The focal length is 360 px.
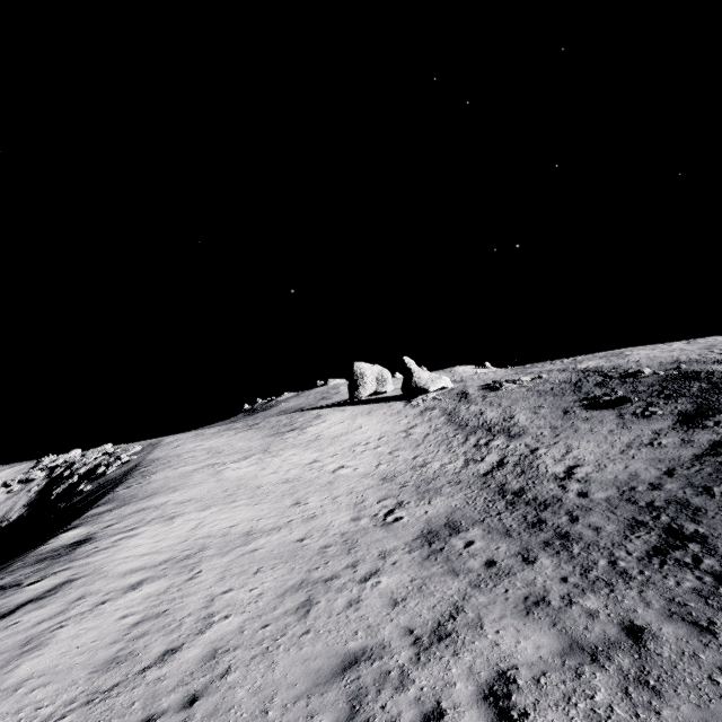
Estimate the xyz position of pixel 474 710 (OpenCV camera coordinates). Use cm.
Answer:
(165, 507, 524)

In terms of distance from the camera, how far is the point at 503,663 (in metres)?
6.16

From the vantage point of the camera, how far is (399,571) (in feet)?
35.0

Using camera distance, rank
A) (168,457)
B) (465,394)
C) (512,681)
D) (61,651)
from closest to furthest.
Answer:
(512,681), (61,651), (168,457), (465,394)

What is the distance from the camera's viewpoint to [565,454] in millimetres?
21906

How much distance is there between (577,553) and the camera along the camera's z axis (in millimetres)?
10125

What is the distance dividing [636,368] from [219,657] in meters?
43.7

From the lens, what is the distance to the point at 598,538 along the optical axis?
35.7 ft

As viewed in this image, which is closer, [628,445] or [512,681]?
[512,681]

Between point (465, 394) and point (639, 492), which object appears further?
point (465, 394)

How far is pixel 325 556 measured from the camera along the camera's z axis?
12.5m

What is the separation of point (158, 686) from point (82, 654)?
263 centimetres

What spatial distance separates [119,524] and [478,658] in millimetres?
18515

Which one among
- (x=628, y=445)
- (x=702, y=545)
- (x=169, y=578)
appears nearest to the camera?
(x=702, y=545)

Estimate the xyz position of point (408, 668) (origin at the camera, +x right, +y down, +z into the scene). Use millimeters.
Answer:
(841, 5392, 6332)

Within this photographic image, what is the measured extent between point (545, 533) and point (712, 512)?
4884 mm

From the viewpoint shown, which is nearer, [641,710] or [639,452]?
[641,710]

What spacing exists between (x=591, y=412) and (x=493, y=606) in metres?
26.1

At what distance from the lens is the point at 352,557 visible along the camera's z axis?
39.9 feet

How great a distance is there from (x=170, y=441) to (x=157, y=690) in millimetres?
40559

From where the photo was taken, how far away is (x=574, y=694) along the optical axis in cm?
530

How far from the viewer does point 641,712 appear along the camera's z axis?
4809 millimetres

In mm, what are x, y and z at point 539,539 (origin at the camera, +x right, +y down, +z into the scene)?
(5719, 5719, 11547)
